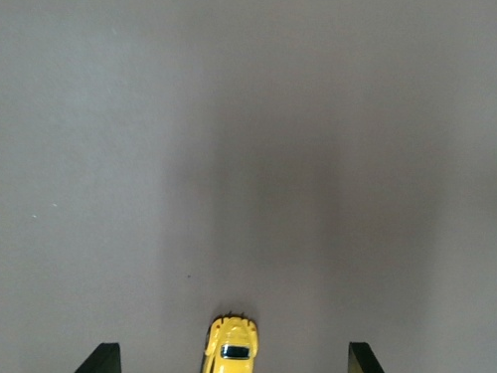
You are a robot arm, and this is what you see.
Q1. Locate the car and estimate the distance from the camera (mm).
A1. column 228, row 371, 322 millimeters

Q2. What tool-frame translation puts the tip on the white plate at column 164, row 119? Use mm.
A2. not in this picture

